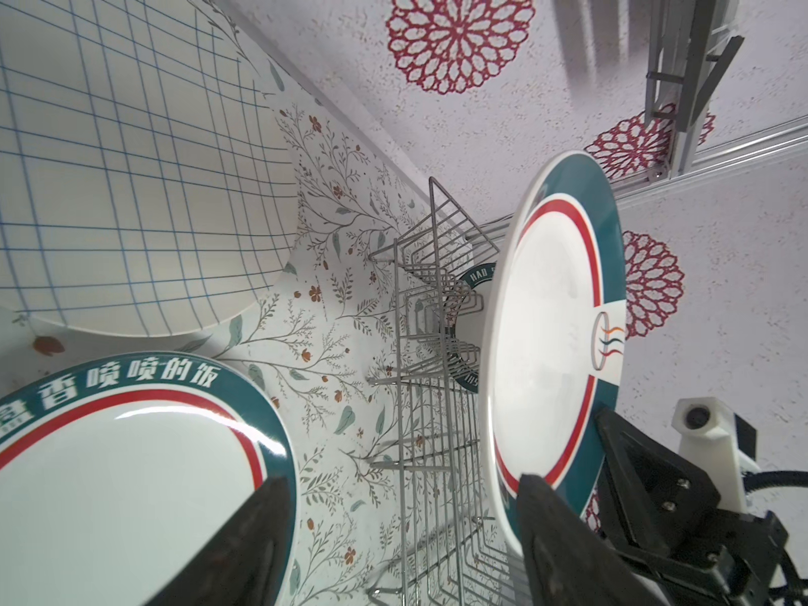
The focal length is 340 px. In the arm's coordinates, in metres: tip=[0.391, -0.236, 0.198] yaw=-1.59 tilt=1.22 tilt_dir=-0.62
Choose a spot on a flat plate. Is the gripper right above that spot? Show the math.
Flat plate: pixel (105, 499)
Spot straight below the gripper: (125, 477)
Error right in the image ≈ -0.006 m
Error up in the image ≈ -0.009 m
Image right, in the arm's axes = (cos(yaw), sin(yaw)) = (cos(-1.59), sin(-1.59)) = (-0.019, -1.000)
Image up, in the arm's axes = (-sin(yaw), cos(yaw)) = (1.000, -0.019)
Move = error right × image right + error up × image up = -0.006 × (-0.019, -1.000) + (-0.009) × (1.000, -0.019) = (-0.009, 0.006) m
Goal = tip + move = (0.391, -0.236) + (-0.009, 0.006) = (0.382, -0.230) m
Length of the move = √((-0.009)² + 0.006²) = 0.011 m
Lined up (within 0.02 m)? 0.011 < 0.02, so yes
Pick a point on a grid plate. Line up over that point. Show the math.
Grid plate: pixel (105, 157)
Spot straight below the gripper: (125, 477)
Error right in the image ≈ -0.060 m
Error up in the image ≈ 0.168 m
Image right, in the arm's axes = (cos(yaw), sin(yaw)) = (cos(-1.59), sin(-1.59)) = (-0.019, -1.000)
Image up, in the arm's axes = (-sin(yaw), cos(yaw)) = (1.000, -0.019)
Move = error right × image right + error up × image up = -0.060 × (-0.019, -1.000) + 0.168 × (1.000, -0.019) = (0.169, 0.057) m
Goal = tip + move = (0.391, -0.236) + (0.169, 0.057) = (0.560, -0.179) m
Length of the move = √(0.169² + 0.057²) = 0.178 m
Already lined up (within 0.02 m)? 0.178 ≥ 0.02, so no
